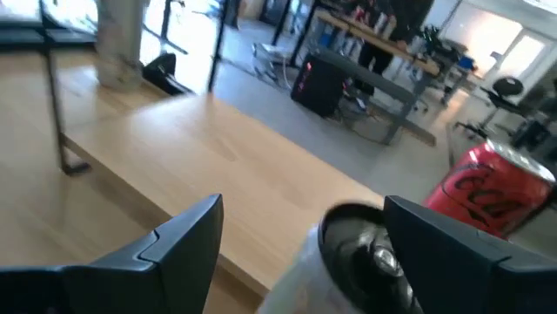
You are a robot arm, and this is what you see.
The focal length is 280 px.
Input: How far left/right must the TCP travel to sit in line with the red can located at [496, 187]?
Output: right by 158 mm
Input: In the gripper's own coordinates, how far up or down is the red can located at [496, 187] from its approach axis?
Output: down by 44 mm
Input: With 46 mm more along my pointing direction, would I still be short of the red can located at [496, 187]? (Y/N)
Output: Y
